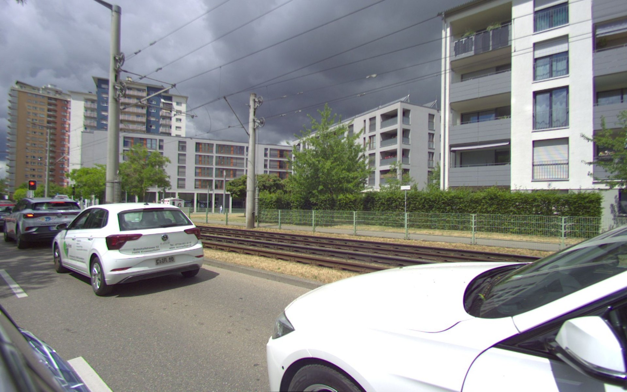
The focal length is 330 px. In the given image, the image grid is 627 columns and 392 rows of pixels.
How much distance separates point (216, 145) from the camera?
7772 cm

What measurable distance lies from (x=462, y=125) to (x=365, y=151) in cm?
651

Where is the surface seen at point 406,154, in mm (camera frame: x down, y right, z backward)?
(-5714, 14142, -47270)

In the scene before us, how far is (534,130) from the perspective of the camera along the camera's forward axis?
18.4 m

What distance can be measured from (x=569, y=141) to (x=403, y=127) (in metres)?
29.3

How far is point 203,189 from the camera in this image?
76513mm

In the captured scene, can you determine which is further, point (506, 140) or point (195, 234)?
point (506, 140)

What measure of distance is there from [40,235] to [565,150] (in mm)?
23668

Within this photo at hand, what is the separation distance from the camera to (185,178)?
75.0 meters

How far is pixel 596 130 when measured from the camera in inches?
664

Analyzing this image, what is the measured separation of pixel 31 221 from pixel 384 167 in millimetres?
43473

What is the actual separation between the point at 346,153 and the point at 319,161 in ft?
5.69

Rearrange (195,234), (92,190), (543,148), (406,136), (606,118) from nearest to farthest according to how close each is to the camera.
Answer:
1. (195,234)
2. (606,118)
3. (543,148)
4. (406,136)
5. (92,190)

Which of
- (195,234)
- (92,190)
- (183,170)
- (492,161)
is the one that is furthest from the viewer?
(183,170)

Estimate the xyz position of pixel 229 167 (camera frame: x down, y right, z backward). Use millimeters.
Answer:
(-6364, -19214, -78702)

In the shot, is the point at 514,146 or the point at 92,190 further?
the point at 92,190

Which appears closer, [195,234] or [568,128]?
[195,234]

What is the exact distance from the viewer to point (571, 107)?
17.3 meters

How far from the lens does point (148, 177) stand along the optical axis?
40.1 m

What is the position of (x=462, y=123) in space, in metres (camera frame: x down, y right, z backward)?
(-4.99, 11.00, -23.33)

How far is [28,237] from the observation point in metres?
9.95

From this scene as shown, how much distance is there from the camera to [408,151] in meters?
46.9

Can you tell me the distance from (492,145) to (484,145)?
435mm
